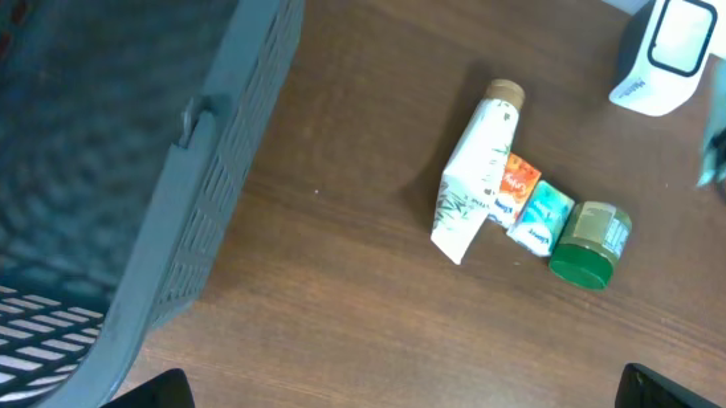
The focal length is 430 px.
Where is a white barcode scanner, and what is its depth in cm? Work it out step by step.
Position in the image: (667, 35)
Edges: (620, 44), (703, 65)
Size in pixels = sqrt((703 - 620)^2 + (65 - 44)^2) = 86 px
True size: about 10.3 cm
Distance = focal length * true size / size in pixels = 430 * 10.3 / 86 = 51.5 cm
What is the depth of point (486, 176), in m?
0.477
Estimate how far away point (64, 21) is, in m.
0.432
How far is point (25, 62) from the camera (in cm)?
41.8
